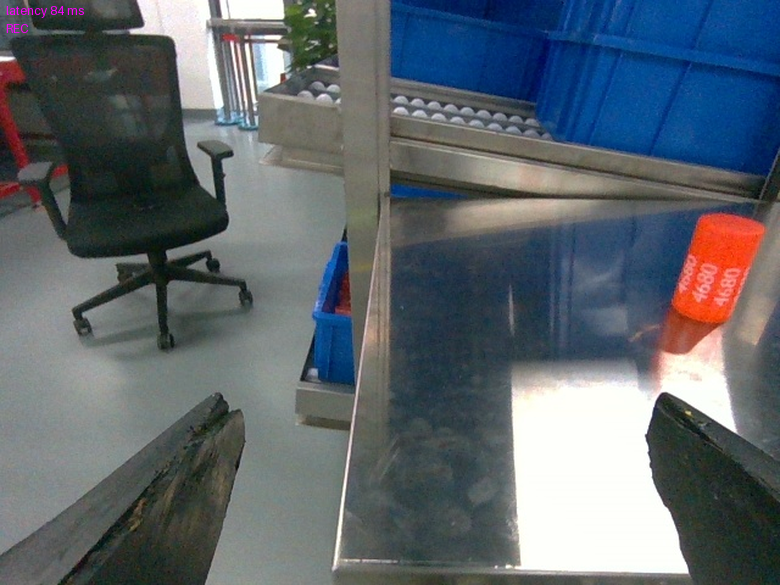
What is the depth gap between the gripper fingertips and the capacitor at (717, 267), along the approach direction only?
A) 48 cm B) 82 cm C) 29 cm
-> C) 29 cm
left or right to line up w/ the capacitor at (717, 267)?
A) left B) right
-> B) right
